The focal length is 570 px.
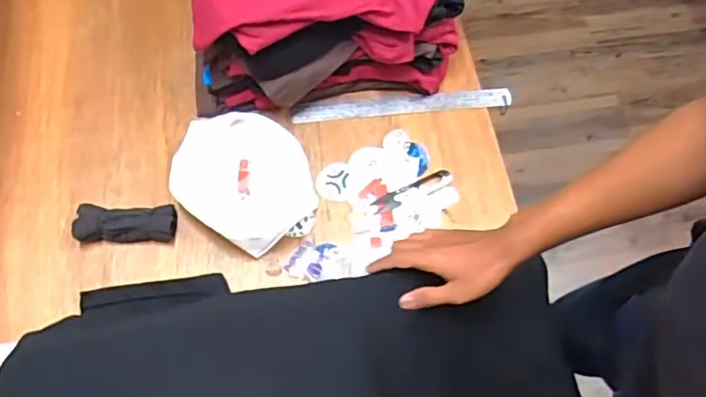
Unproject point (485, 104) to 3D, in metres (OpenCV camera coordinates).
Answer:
(0.200, -0.141, 0.865)

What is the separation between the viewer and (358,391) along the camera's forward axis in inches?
27.06

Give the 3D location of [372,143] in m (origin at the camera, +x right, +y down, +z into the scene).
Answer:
(0.028, -0.081, 0.834)

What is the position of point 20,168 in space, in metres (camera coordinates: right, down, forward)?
(-0.461, -0.042, 0.794)

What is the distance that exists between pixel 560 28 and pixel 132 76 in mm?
1517

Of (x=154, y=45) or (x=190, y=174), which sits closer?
(x=190, y=174)

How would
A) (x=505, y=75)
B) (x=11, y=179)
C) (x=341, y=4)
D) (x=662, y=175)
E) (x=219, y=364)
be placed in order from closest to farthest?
(x=662, y=175)
(x=219, y=364)
(x=341, y=4)
(x=11, y=179)
(x=505, y=75)

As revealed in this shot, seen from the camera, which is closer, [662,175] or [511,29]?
[662,175]

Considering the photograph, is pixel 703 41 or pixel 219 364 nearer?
pixel 219 364

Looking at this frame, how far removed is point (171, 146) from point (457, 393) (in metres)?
0.510

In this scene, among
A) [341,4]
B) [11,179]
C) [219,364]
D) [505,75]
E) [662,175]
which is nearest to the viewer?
[662,175]

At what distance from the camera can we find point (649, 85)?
1.840 meters

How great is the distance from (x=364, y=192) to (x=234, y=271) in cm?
20.6

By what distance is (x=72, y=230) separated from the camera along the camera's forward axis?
0.736 metres

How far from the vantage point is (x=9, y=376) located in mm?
568

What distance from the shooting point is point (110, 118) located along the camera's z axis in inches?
32.33

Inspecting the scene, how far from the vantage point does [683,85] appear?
1847 mm

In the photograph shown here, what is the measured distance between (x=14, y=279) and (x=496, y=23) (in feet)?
5.343

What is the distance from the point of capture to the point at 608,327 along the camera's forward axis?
68.7 cm

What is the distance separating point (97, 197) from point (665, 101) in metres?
1.744

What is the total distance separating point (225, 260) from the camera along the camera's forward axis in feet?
2.480

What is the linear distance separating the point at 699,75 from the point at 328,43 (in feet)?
5.242

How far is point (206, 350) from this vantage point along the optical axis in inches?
25.04
